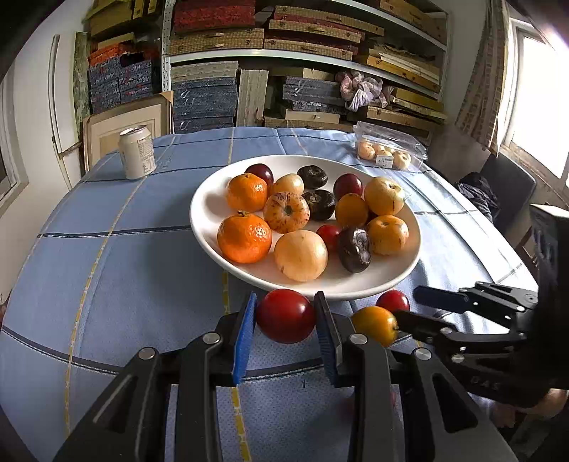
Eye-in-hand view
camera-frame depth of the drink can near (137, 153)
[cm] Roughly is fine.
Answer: 28 centimeters
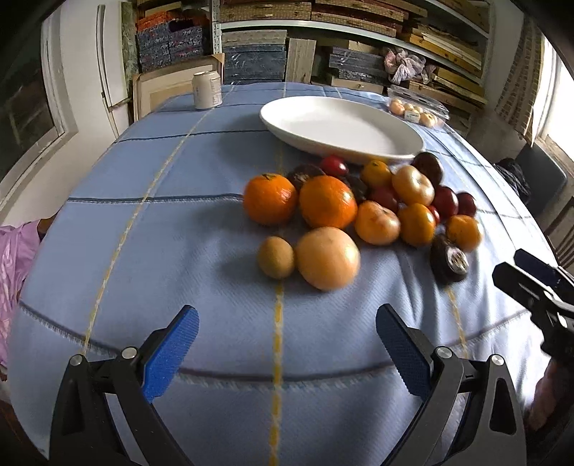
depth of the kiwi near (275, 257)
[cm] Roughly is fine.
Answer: 15 centimeters
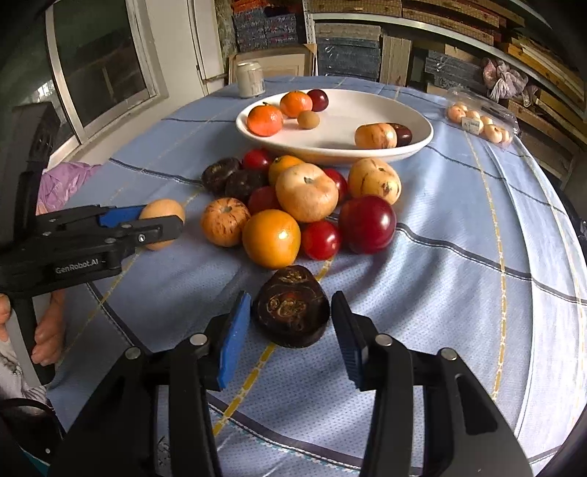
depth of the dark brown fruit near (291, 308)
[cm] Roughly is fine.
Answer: 11 centimeters
